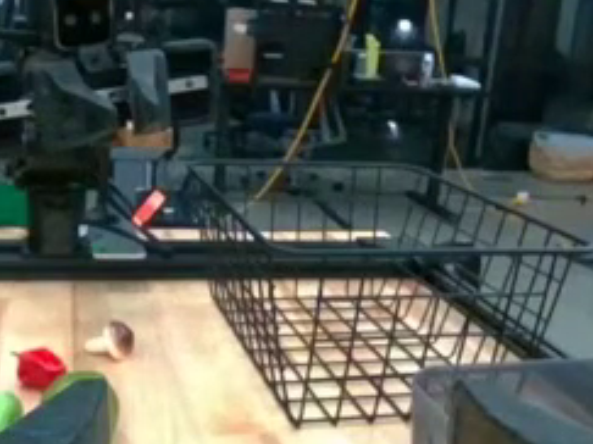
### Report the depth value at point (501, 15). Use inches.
Maybe 199.5 inches.

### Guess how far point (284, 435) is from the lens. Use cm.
Maybe 49.1 centimetres.

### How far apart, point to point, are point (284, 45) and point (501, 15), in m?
Just about 1.559 metres.

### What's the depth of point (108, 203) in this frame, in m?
It's 0.784 metres away.

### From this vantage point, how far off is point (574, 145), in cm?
Roughly 544.6 centimetres from the viewpoint.

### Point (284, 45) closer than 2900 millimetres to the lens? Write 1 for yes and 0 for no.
0

